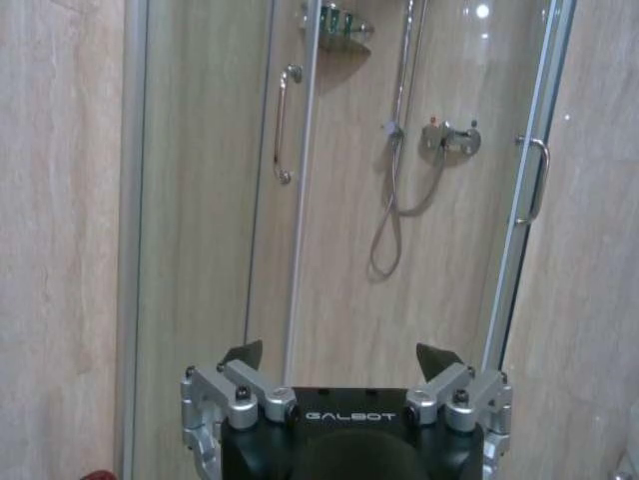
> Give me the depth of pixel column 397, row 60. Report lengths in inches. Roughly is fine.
~51 in
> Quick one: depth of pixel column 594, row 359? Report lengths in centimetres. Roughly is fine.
~107 cm
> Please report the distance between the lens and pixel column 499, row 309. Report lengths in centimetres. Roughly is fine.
~80 cm
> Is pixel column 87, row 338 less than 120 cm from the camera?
Yep
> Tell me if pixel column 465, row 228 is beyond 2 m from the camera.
Nope
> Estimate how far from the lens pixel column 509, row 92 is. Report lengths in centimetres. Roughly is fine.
~112 cm
